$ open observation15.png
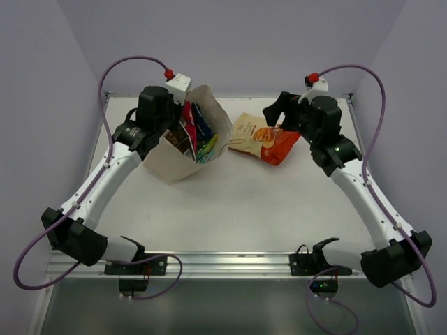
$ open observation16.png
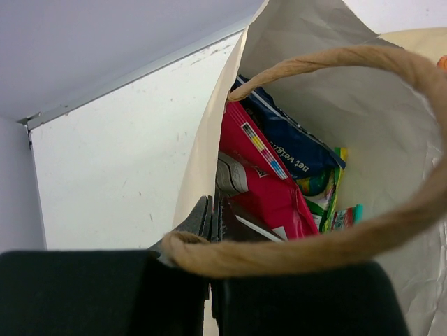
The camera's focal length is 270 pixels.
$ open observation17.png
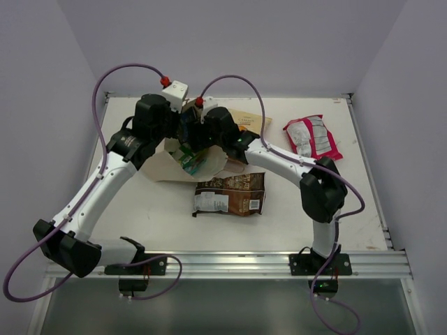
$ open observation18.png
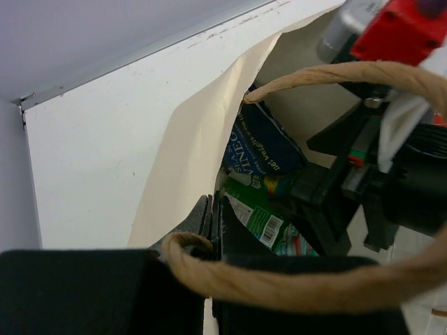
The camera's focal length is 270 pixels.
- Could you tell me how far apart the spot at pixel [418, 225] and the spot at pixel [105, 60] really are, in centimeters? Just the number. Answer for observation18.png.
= 60.1
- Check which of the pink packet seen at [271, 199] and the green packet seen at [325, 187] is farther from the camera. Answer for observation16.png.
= green packet
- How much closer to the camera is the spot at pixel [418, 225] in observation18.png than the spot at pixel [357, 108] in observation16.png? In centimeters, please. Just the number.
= 9.7
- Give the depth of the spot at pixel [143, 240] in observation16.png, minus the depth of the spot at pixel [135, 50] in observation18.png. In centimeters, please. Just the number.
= -9.0
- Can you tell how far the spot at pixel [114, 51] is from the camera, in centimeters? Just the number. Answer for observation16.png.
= 50.9
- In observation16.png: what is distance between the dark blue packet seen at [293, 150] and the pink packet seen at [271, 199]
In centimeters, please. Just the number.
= 6.8
